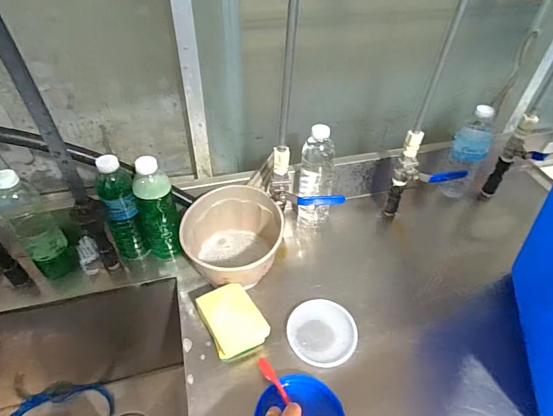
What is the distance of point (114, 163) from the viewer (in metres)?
0.57

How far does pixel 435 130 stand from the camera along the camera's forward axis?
87.1 cm

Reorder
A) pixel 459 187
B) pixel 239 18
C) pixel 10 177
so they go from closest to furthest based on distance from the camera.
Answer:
pixel 10 177 < pixel 239 18 < pixel 459 187

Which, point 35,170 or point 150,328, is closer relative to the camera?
point 35,170

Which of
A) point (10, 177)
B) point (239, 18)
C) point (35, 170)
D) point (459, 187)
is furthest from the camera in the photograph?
point (459, 187)

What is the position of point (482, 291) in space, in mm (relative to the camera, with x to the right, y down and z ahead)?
(405, 163, 722)

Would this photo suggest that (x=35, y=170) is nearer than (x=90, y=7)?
No

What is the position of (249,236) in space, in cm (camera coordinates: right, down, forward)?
(-5.2, 5.5, 71.6)

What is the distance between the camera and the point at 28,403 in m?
0.82

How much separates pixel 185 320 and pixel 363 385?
11.70 inches

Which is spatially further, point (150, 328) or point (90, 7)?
point (150, 328)

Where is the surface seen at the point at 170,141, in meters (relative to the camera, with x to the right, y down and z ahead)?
(-0.220, -0.139, 0.767)

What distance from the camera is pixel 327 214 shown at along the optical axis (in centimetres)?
78.0

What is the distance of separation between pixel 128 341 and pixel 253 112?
2.030 ft

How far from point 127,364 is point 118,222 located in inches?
17.12

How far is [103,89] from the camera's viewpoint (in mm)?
667

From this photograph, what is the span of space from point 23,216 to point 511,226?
37.87 inches

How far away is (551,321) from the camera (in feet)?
1.75

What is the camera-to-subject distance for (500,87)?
0.83m

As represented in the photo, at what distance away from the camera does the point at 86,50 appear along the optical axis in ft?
2.02

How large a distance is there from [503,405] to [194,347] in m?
0.47

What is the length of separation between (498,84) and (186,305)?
0.82 meters

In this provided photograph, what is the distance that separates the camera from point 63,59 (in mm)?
611
